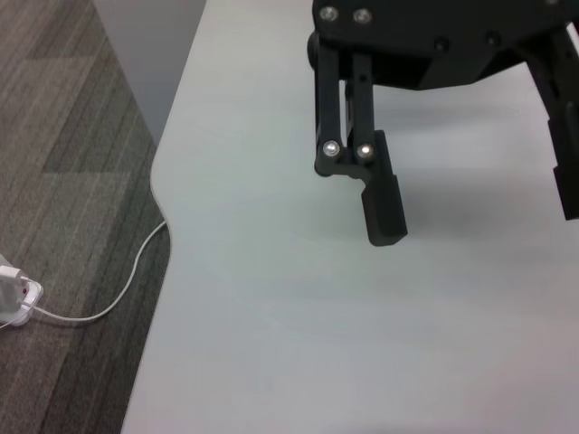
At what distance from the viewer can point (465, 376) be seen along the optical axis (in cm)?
21.4

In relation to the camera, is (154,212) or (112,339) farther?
(154,212)

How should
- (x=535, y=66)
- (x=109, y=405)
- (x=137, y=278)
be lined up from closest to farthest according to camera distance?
(x=535, y=66) < (x=109, y=405) < (x=137, y=278)

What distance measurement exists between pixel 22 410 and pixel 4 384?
0.245ft

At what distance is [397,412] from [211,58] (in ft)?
0.826

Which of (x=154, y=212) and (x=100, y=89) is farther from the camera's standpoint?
(x=100, y=89)

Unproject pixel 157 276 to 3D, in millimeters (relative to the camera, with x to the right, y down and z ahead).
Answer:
(-304, 128, 1212)

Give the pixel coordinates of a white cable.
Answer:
(93,317)

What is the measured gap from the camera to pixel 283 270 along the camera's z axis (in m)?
0.253

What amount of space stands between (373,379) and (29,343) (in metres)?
1.110

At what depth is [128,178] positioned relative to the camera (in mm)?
1413

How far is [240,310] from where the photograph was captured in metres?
0.242

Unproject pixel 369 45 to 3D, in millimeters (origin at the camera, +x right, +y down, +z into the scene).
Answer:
(23, -54, 172)

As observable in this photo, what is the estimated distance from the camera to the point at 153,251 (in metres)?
1.256

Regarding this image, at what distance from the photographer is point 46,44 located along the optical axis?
6.051ft

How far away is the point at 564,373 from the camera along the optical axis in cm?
21.1

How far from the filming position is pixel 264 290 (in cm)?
24.7

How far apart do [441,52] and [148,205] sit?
48.93 inches
